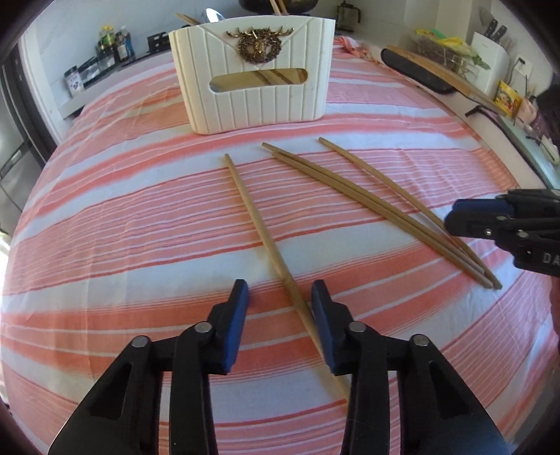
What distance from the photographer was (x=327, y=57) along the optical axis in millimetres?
160

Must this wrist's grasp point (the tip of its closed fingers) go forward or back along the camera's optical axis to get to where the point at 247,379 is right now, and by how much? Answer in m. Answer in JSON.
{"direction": "back", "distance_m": 0.033}

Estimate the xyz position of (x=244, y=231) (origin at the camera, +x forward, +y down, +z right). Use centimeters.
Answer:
(14.7, 0.0, -2.3)

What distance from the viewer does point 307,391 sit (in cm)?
9.3

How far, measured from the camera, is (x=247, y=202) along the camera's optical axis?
0.160m

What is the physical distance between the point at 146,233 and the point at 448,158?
1.116 ft

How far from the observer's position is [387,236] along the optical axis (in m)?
0.144

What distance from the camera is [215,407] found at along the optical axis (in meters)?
0.087

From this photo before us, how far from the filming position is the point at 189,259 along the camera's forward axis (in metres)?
0.136

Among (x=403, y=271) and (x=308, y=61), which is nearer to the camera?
(x=403, y=271)

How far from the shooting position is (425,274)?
12.7 centimetres

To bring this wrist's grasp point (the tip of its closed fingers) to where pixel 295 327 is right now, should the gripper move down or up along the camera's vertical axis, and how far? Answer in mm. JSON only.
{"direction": "down", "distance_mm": 20}

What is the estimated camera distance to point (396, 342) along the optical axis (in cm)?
7.0

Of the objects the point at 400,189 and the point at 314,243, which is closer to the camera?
the point at 314,243

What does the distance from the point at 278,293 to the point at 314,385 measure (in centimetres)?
5.9

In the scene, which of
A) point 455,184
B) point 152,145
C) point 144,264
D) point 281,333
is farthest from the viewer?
point 152,145

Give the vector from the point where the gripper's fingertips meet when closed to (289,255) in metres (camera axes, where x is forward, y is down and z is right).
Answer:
(0.006, -0.020, 0.008)

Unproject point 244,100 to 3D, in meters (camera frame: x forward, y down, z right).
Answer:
(0.186, -0.131, -0.034)

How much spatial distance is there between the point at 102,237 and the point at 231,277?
129 millimetres

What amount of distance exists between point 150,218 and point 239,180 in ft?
0.266

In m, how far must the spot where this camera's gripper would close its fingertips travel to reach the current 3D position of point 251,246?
0.032

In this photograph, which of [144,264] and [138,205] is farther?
[138,205]

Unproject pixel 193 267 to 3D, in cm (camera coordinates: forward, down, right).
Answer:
(13.3, 2.4, -5.6)

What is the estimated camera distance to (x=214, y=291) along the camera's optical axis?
12.5cm

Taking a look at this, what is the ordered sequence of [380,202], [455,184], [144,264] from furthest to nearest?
[455,184]
[380,202]
[144,264]

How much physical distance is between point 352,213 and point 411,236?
0.051 meters

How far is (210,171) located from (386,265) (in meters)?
0.160
